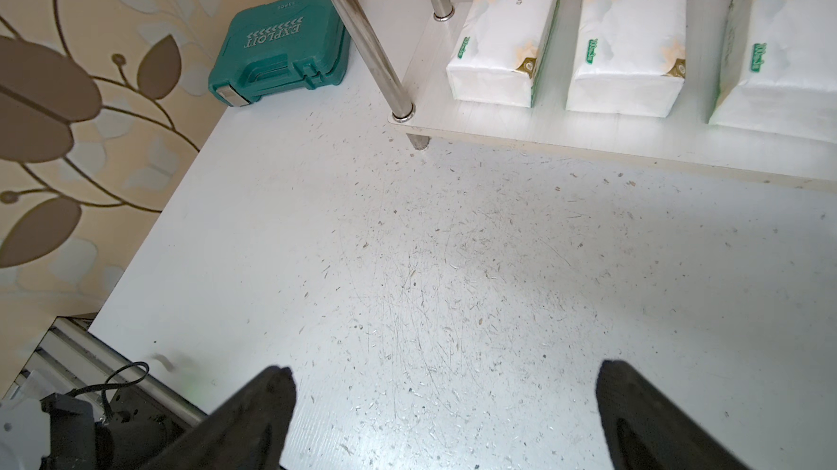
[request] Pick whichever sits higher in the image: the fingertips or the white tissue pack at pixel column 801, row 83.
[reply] the white tissue pack at pixel column 801, row 83
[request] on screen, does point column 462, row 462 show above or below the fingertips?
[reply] below
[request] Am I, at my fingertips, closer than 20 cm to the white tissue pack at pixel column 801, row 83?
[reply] no
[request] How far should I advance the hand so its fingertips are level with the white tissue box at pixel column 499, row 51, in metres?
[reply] 0.287 m
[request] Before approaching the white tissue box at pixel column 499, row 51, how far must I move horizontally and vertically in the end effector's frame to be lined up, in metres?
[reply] 0.059 m to the right and 0.074 m up
